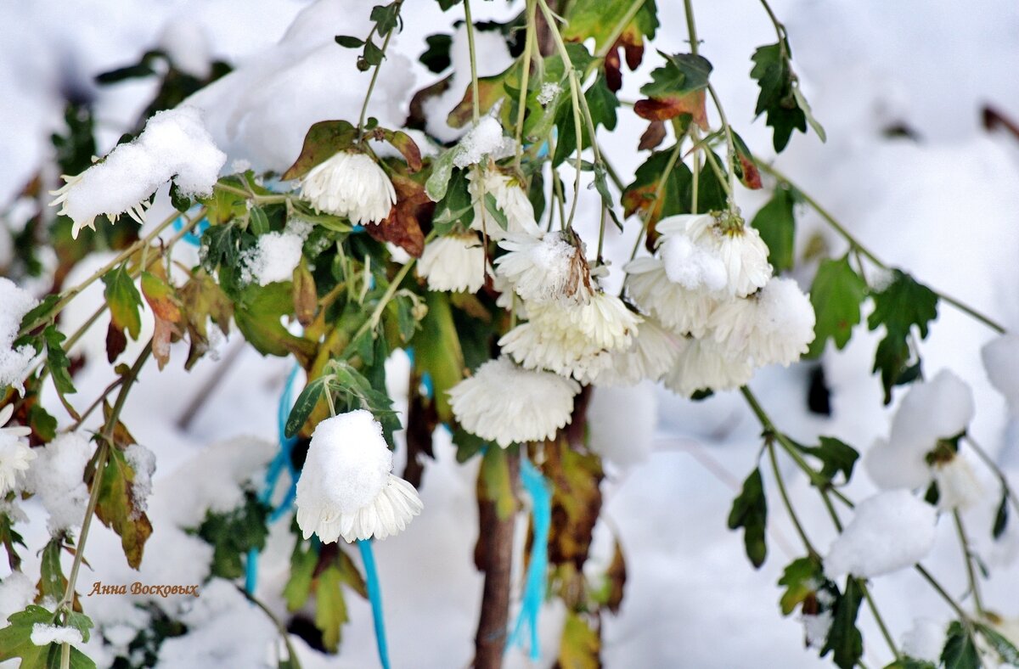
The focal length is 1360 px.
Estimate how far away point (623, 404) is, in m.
0.671
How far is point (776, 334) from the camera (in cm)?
47.8
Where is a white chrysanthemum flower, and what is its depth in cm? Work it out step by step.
Location: (572, 337)
Edges: (503, 349), (640, 321)
Size in pixels = sqrt((640 - 503)**2 + (349 - 321)**2) = 140 px
Physical size ~ 4.8 cm
Distance from the camera = focal length * physical size / size in pixels = 1360 * 4.8 / 140 = 46.6 cm
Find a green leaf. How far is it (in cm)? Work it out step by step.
Location: (898, 327)
Edges: (886, 403), (909, 275)
Size in pixels = sqrt((909 - 886)**2 + (403 - 275)**2) = 130 px
Physical size ~ 5.9 cm
Distance from the camera = focal length * physical size / size in pixels = 1360 * 5.9 / 130 = 61.7 cm
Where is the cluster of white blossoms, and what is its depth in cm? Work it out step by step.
Location: (717, 305)
Edges: (657, 225), (765, 363)
Size in pixels = sqrt((765 - 657)**2 + (363 - 225)**2) = 175 px
Physical size ~ 6.2 cm
Distance from the camera = focal length * physical size / size in pixels = 1360 * 6.2 / 175 = 48.2 cm
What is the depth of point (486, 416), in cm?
48.7
